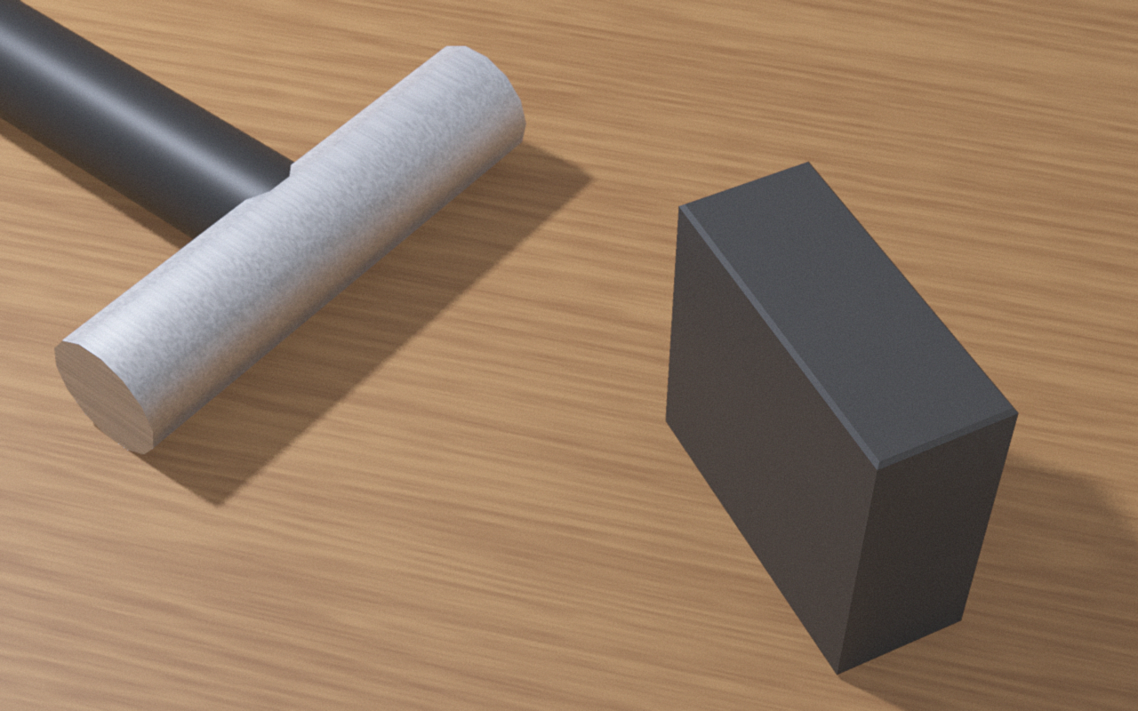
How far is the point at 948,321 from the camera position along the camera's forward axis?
0.398m

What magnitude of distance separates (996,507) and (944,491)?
5.9 cm

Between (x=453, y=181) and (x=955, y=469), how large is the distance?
141 mm

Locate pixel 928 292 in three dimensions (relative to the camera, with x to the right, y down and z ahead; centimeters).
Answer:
(7.5, -1.3, 40.3)

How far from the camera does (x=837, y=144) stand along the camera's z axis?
433mm

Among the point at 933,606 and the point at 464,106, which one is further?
the point at 464,106

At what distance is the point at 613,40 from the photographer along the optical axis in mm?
457

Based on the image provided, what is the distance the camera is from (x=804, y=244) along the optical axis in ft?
1.074

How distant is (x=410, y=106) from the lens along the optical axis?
40.2cm

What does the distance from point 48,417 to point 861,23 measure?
0.212m

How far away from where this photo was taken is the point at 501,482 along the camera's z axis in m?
0.370

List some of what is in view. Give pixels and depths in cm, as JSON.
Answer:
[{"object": "box", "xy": [831, 414], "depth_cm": 30.5}]

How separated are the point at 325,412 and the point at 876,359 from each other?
121mm

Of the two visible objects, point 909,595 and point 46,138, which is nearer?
point 909,595

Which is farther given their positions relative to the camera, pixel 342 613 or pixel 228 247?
pixel 228 247

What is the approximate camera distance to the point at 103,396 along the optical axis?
36.6cm

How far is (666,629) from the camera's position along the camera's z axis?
347 millimetres

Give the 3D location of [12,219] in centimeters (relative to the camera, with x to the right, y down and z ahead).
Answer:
(-12.0, -2.9, 41.7)
